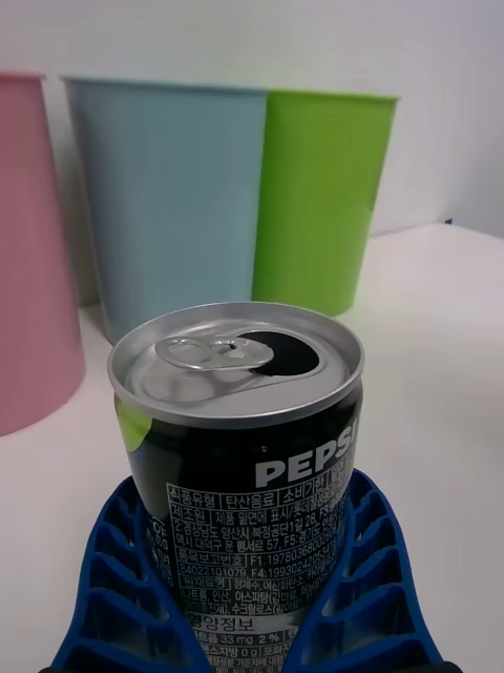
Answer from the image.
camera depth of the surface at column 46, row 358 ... 12 in
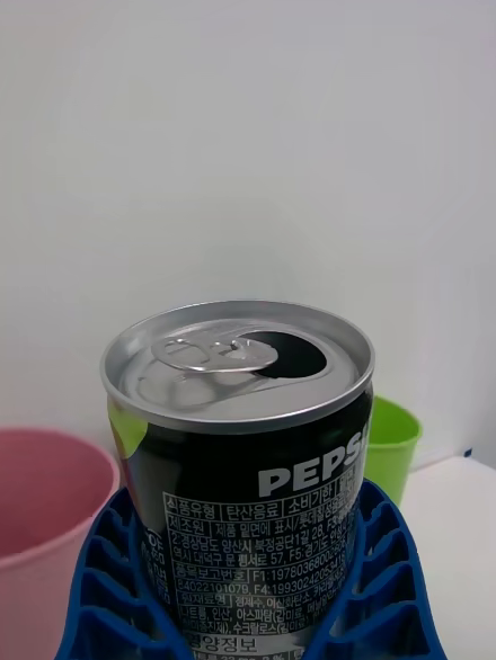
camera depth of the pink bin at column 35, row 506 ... 15 in
